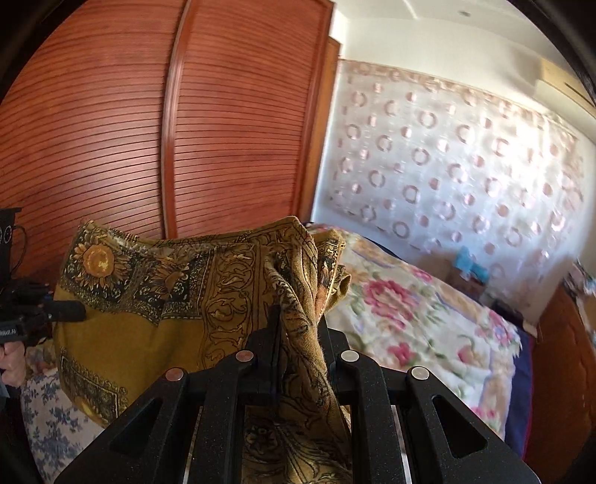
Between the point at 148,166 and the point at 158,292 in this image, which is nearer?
the point at 158,292

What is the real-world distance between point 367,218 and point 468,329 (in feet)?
4.235

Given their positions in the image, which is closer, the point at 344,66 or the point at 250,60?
the point at 250,60

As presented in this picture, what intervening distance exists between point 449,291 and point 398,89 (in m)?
1.496

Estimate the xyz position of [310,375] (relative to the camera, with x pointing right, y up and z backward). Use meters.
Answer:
(0.004, -0.040, -0.070)

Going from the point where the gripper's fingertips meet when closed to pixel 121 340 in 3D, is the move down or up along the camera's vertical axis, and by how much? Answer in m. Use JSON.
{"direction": "down", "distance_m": 0.033}

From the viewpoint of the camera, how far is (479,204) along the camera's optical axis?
1.239 m

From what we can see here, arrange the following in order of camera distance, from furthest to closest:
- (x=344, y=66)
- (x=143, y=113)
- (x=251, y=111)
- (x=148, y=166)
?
(x=344, y=66) > (x=251, y=111) > (x=148, y=166) > (x=143, y=113)

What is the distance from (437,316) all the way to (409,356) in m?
0.291

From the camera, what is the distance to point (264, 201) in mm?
1085

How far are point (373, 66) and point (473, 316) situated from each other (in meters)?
1.906

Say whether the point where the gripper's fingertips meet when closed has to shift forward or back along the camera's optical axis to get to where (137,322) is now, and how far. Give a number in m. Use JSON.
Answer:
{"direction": "forward", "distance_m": 0.024}

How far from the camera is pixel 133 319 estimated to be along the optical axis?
15.4 cm

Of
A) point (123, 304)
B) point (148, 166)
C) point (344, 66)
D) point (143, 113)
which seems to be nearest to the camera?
point (123, 304)

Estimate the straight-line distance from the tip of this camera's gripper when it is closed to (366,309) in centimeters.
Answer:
74.5

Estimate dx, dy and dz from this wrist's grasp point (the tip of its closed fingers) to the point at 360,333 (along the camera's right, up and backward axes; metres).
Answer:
(0.203, -0.217, -0.581)

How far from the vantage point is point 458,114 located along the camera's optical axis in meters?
1.114

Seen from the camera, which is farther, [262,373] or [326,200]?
[326,200]

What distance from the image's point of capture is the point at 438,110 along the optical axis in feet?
3.940

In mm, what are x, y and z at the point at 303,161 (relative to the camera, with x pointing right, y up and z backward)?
(28, 493, -1162)

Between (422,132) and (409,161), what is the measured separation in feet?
0.840

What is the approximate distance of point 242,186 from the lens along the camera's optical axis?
0.945 metres

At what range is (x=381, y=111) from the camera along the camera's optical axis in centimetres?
148.8

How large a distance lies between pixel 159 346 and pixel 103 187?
68.2 centimetres

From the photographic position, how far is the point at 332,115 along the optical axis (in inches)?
69.68

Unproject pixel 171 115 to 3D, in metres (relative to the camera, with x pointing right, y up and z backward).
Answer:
(-0.404, 0.448, -0.570)

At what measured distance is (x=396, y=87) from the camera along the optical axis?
133.1cm
